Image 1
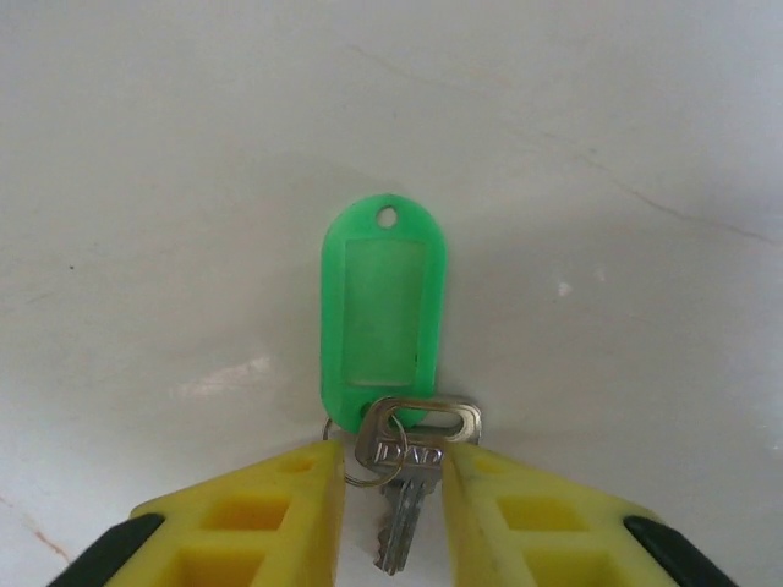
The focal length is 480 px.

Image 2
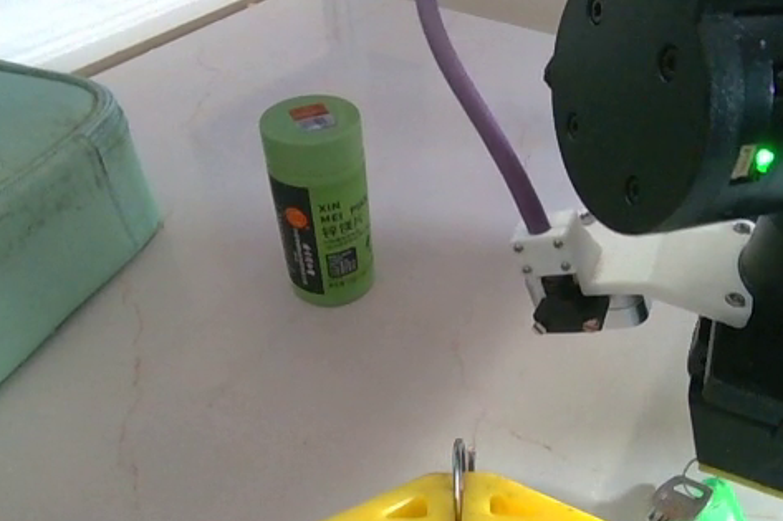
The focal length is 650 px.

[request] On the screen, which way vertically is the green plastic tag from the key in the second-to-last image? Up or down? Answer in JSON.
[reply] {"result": "up"}
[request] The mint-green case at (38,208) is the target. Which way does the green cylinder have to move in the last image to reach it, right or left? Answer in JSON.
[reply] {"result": "left"}
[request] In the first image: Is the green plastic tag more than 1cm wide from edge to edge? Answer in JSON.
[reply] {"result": true}
